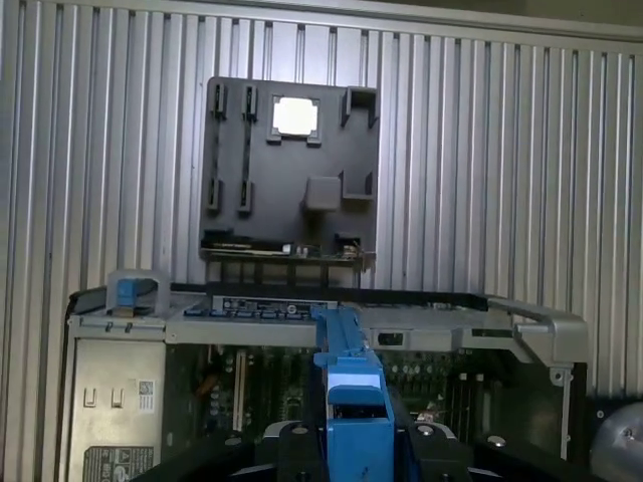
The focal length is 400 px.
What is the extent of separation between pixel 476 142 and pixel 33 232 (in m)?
0.542

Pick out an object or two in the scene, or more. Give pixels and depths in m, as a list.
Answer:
- disk (352,386): 0.115 m

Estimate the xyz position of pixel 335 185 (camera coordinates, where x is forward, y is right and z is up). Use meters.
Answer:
(0.335, 0.012, 0.051)

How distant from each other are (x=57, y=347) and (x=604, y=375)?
0.674 meters

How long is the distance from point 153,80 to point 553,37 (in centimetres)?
51.0

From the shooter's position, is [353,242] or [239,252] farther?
[353,242]

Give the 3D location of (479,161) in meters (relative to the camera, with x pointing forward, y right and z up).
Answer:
(0.497, 0.201, 0.107)

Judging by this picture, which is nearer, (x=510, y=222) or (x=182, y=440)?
(x=182, y=440)

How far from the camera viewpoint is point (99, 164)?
45.5 cm

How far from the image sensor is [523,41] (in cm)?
50.7

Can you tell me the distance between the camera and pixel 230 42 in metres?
0.470

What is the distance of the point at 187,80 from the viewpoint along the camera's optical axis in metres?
0.465

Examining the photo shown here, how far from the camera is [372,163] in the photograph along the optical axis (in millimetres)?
476

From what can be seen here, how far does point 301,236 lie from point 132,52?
11.67 inches

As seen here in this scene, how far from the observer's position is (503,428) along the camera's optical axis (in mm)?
439

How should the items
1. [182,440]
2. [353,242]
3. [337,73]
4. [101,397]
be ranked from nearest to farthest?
[101,397] < [182,440] < [353,242] < [337,73]

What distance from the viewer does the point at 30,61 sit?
450 mm

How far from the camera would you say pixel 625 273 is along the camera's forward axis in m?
0.512
